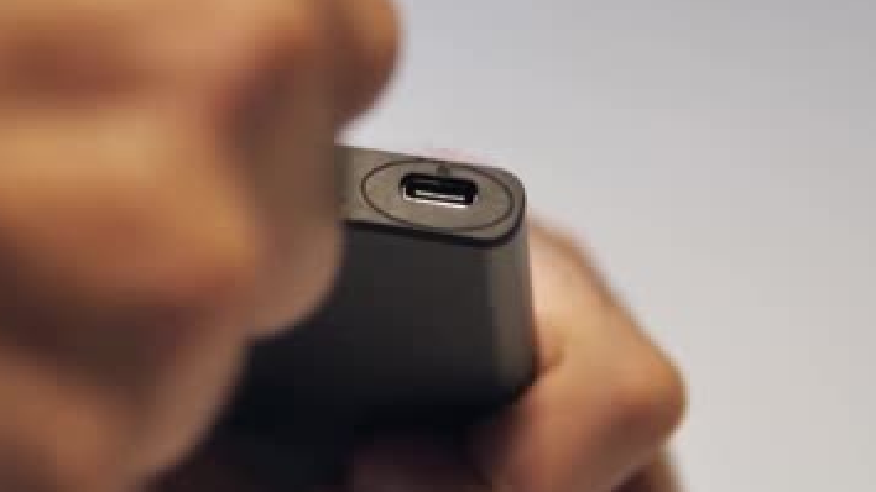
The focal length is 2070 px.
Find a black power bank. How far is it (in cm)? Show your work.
Pixel: (397, 320)
Edge pixels: (270, 480), (513, 176)
Apparent size = √((513 − 270)² + (480 − 176)²) = 389 px
Actual size ≈ 4.6 cm
Distance from the camera = focal length × actual size / apparent size = 2070 × 4.6 / 389 = 24.5 cm
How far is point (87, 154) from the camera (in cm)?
15.8
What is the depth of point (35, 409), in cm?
16.0
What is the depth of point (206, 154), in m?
0.162
